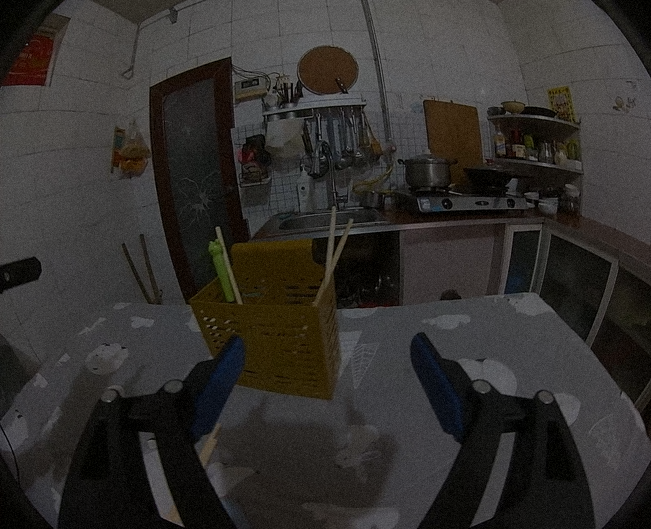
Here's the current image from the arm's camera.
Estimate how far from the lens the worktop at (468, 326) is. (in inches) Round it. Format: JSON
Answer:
{"result_in": 13}
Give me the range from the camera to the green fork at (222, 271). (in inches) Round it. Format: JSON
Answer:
{"result_in": 12}
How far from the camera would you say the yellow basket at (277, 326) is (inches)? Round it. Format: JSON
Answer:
{"result_in": 9}
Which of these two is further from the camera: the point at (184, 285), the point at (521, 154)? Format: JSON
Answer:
{"result": "point at (184, 285)"}
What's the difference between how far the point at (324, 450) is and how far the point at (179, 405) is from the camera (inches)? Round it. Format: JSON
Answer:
{"result_in": 5}
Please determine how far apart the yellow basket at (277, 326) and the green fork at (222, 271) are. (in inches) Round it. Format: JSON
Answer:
{"result_in": 5}
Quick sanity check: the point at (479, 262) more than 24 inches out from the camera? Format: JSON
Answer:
{"result": true}
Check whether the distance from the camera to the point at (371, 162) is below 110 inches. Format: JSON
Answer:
{"result": true}
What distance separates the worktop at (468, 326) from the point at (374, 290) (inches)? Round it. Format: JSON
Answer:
{"result_in": 42}
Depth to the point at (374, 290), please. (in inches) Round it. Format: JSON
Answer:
{"result_in": 55}
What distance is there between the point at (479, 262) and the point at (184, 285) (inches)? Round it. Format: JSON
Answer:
{"result_in": 76}
